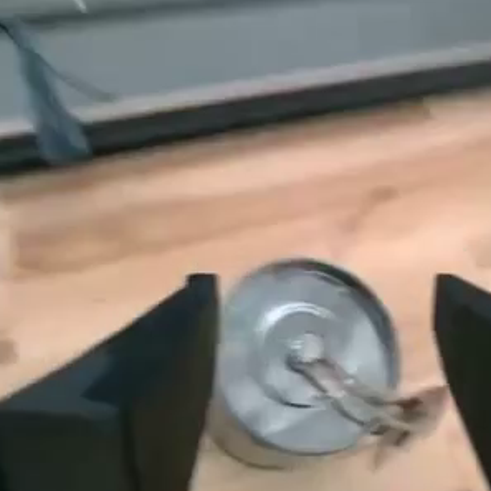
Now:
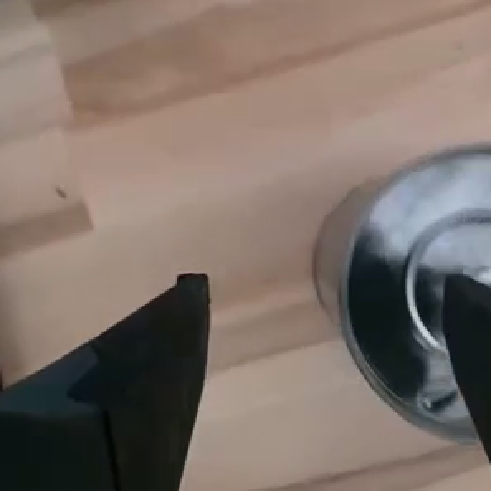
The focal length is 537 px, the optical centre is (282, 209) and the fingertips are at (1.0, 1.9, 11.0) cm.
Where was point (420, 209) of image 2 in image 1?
[261, 304]
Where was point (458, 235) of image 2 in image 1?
[289, 322]
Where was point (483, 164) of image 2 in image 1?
[305, 277]
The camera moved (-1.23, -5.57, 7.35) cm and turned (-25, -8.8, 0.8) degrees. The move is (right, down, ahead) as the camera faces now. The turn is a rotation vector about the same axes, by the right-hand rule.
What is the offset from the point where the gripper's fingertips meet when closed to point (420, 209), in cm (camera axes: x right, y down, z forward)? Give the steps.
In image 1: (261, 304)
Lens distortion: small
Without the rotation = (261, 304) rotated by (25, 8.8, -0.8) degrees = (345, 64)
Disparity in y = 64 - 209 = -145 px
Pixels from centre = 64 - 209 = -145 px
Depth = (focal length * move down - pixels from centre * move ahead) / disparity = (537 * (-5.57) - (-145) * 7.35) / (-145) = (-2991.09 - (-1065.75)) / (-145) = -1925.34 / (-145) = 13.3 cm
Right of the camera = (x - centre x) * depth / focal length = (420 - 282) * 13.3 / 537 = 3.4 cm
Down from the camera = (y - centre y) * depth / focal length = (209 - 209) * 13.3 / 537 = 0.0 cm
Offset = (right, down, depth) - fingertips = (3.4, 0.0, 13.3) - (1.0, 1.9, 11.0) = (2.4, -1.9, 2.3) cm
If I closed now, would that point be between the fingertips? no
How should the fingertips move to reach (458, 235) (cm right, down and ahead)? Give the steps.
In image 1: (289, 322)
Lens distortion: small
Without the rotation = (289, 322) rotated by (25, 8.8, -0.8) degrees = (374, 83)
Disparity in y = 83 - 235 = -152 px
Pixels from centre = 83 - 209 = -126 px
Depth = (focal length * move down - pixels from centre * move ahead) / disparity = (537 * (-5.57) - (-126) * 7.35) / (-152) = (-2991.09 - (-926.1)) / (-152) = -2064.99 / (-152) = 13.6 cm
Right of the camera = (x - centre x) * depth / focal length = (458 - 282) * 13.6 / 537 = 4.5 cm
Down from the camera = (y - centre y) * depth / focal length = (235 - 209) * 13.6 / 537 = 0.7 cm
Offset = (right, down, depth) - fingertips = (4.5, 0.7, 13.6) - (1.0, 1.9, 11.0) = (3.5, -1.2, 2.6) cm
If I closed now, would that point be between the fingertips? no
